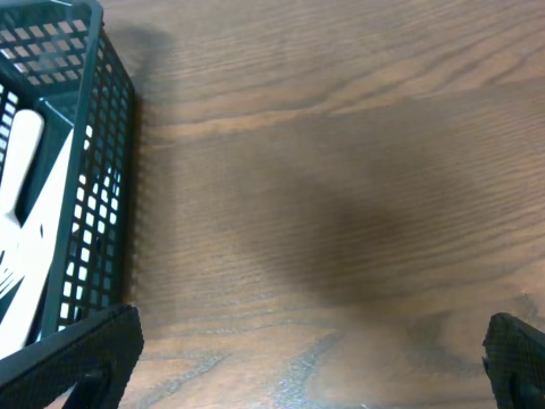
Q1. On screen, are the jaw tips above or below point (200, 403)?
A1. In the camera image, the jaw tips are above point (200, 403).

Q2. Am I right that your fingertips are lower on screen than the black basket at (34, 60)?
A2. Yes.

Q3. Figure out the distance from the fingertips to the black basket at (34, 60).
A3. 37.0 cm, roughly.

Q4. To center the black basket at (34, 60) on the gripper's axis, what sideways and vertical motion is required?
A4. It's 24.6 cm left and 5.2 cm up in the gripper's frame.

